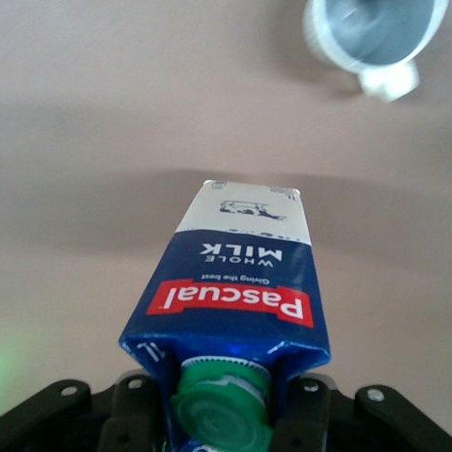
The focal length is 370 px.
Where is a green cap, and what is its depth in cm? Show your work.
Pixel: (219, 400)
Endpoints: (171, 404), (266, 404)
Span in pixels = 266 - 171 = 95 px
True span ~ 2.9 cm
Depth = focal length * true span / span in pixels = 370 * 2.9 / 95 = 11.3 cm
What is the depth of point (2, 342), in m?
0.487
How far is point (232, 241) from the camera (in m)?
0.165
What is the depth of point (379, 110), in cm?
35.1
